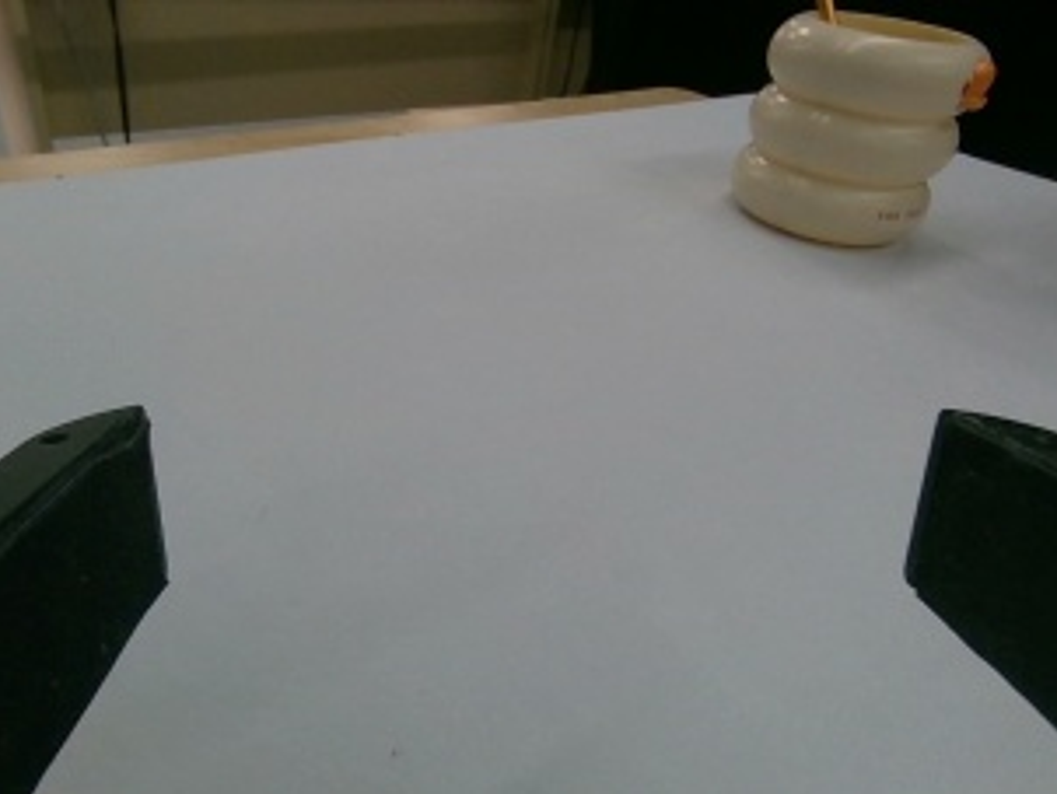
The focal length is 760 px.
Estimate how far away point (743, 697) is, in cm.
17.4
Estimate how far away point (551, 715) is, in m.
0.17
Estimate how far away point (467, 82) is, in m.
1.85
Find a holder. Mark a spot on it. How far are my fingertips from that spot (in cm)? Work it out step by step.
Where the fingertips would meet: at (522, 433), depth ≈ 11.2 cm
Holder: at (866, 120), depth ≈ 36.3 cm
Ahead = object depth - fingertip depth = 36.3 - 11.2 = 25.1 cm
Right of the fingertips ≈ 18.8 cm
Down from the fingertips ≈ -14.6 cm
Total distance = √(ahead² + right² + down²) = √(25.1² + 18.8² + (-14.6)²) = 34.6 cm
